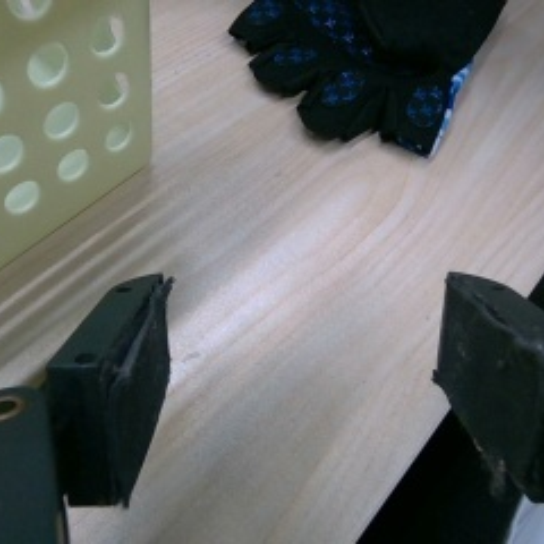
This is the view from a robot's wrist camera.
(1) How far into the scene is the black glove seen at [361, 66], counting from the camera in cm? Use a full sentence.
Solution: The distance between the camera and the black glove seen at [361, 66] comes out to 18.1 cm.
